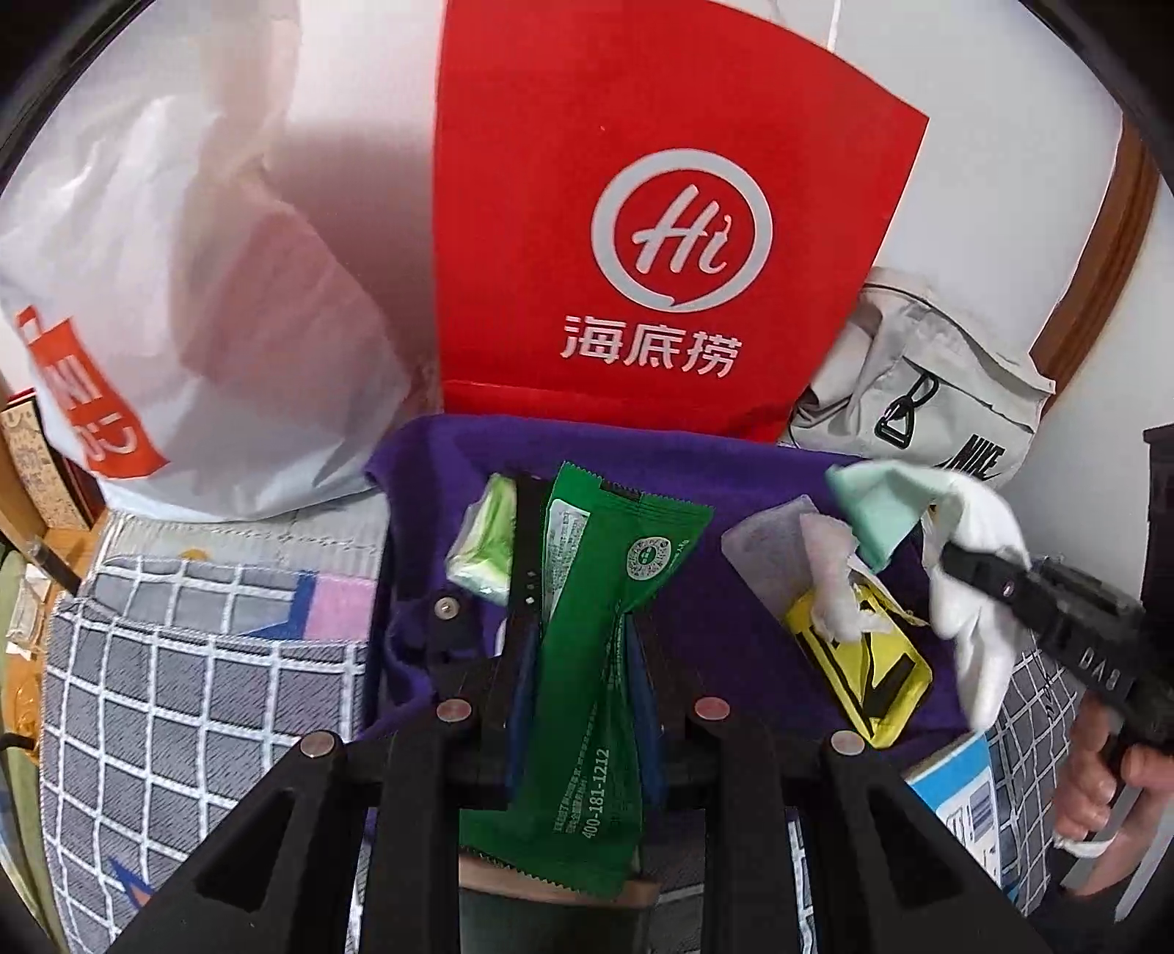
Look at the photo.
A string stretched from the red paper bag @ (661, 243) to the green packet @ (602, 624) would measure 16.6 centimeters.
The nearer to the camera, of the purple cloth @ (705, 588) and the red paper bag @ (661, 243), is the red paper bag.
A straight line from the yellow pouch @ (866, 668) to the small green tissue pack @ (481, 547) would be 22.1 centimeters long.
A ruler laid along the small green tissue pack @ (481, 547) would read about 5.8 centimeters.
